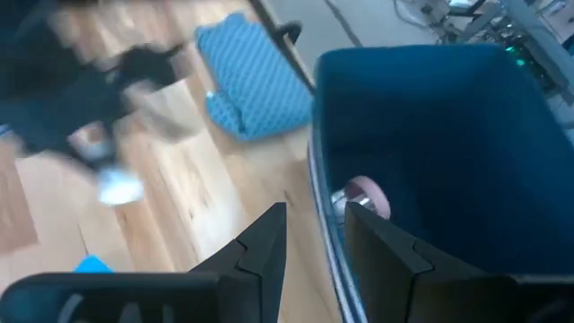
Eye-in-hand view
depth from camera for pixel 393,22 256.7 cm
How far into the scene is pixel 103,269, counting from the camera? 35.3 cm
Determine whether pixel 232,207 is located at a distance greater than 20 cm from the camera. Yes
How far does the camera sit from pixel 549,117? 33.9 cm
